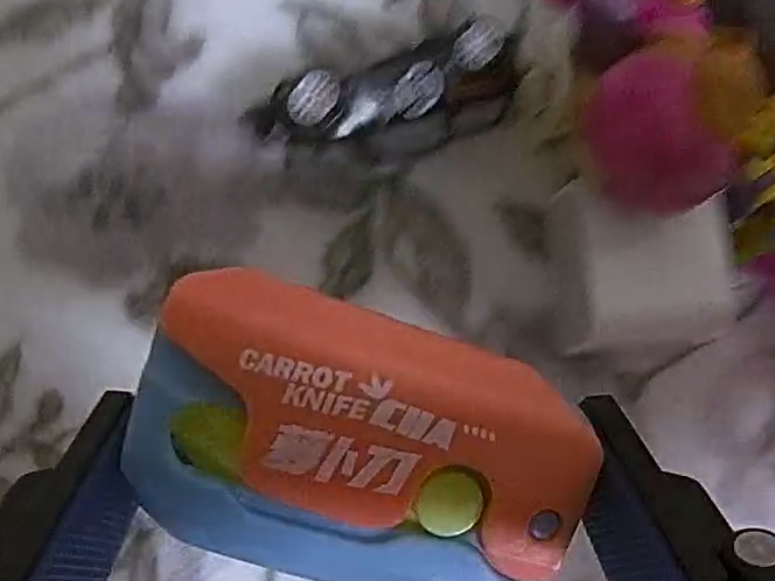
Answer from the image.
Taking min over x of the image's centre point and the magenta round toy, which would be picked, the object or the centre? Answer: The centre.
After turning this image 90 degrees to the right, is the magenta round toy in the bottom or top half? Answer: Bottom.
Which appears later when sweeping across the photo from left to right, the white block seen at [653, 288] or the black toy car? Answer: The white block.
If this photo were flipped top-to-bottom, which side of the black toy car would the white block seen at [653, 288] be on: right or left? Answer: Right.
